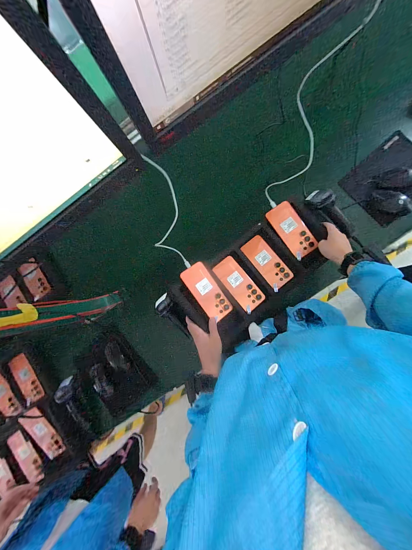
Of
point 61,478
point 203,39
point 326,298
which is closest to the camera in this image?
point 203,39

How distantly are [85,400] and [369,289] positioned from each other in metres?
0.86

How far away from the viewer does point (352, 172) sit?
0.63m

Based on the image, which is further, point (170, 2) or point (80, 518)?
point (80, 518)

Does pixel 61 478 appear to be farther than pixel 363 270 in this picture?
Yes

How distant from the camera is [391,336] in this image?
25.6cm

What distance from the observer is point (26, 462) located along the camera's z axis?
2.195ft

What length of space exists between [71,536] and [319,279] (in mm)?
968

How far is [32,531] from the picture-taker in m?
0.58

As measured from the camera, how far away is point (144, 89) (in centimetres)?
19.3

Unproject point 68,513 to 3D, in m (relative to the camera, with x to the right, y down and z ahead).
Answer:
(-0.420, 0.730, 0.629)

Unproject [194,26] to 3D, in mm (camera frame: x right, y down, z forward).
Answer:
(-10, -208, 171)

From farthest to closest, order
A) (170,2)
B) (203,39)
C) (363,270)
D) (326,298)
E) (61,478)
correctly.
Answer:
1. (326,298)
2. (61,478)
3. (363,270)
4. (203,39)
5. (170,2)

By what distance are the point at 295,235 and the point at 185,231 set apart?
32.8 centimetres

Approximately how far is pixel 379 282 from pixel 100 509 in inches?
37.60

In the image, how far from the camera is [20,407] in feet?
2.30

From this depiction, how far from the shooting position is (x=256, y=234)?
63.5 cm

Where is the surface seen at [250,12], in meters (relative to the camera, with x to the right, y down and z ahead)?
(0.041, -0.240, 0.187)

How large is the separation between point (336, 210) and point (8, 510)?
4.131ft

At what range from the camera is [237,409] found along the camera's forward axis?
0.29m

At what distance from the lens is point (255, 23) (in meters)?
0.20

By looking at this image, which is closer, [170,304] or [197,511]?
[197,511]

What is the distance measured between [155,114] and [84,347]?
2.319 ft
